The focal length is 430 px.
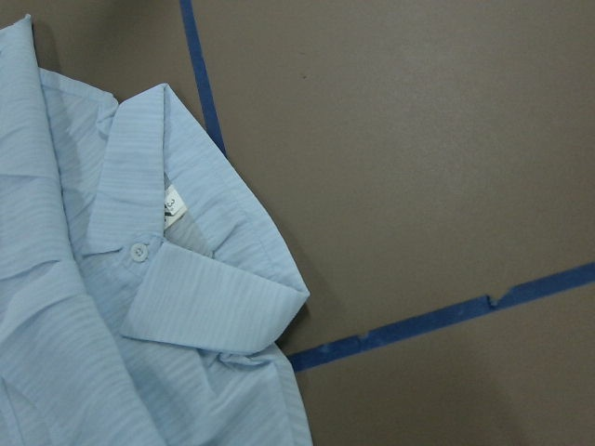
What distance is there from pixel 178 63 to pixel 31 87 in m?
0.124

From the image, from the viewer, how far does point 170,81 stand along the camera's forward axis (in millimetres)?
335

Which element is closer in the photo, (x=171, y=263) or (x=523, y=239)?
(x=523, y=239)

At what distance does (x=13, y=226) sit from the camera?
30.4 cm

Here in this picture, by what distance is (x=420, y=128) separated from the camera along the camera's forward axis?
277mm

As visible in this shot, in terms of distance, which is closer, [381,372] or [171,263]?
[381,372]

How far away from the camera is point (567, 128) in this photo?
25.7 centimetres

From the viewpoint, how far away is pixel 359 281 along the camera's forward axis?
24.9 centimetres

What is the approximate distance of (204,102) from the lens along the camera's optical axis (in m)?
0.321

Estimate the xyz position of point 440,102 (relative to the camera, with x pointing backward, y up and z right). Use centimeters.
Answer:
(-28.0, 7.8, 9.2)

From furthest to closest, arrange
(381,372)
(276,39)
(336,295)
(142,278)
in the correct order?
1. (276,39)
2. (142,278)
3. (336,295)
4. (381,372)

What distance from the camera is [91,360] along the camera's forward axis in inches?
9.71

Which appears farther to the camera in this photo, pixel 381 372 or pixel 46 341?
pixel 46 341

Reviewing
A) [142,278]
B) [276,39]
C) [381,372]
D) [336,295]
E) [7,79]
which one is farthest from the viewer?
[7,79]

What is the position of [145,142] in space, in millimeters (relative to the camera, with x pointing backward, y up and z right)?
(-307, 57, -109)

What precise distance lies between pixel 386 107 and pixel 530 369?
0.177 meters

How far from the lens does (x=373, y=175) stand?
27.2 centimetres

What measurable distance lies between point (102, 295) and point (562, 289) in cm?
27.0

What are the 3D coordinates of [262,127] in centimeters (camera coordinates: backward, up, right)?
(-30.2, 6.6, -2.5)

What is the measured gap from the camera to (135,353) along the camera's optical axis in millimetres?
254

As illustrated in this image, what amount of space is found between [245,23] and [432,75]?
0.153 m

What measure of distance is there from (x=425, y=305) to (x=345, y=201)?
79 mm

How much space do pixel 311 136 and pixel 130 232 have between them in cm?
13.7
